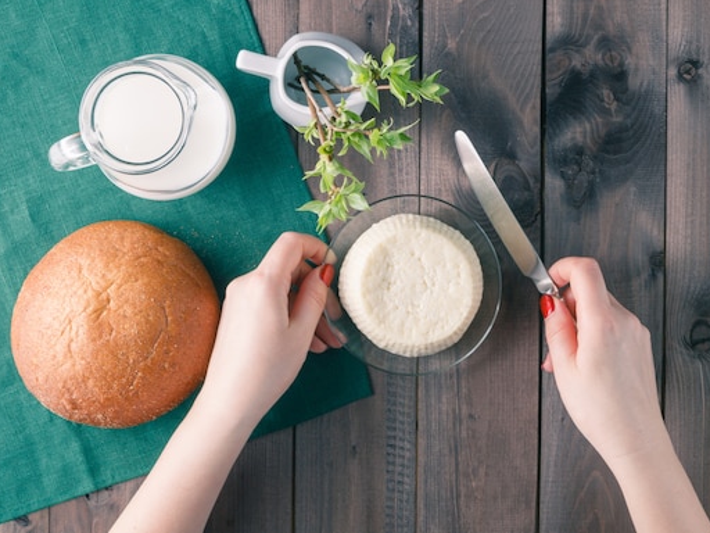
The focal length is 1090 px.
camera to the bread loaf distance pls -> 36.6in
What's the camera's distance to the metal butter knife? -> 38.6in
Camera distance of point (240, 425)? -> 36.6in
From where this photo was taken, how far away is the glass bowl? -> 39.4in
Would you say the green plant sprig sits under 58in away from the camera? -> yep
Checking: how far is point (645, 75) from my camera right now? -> 40.8in
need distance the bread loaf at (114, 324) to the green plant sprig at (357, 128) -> 10.4in
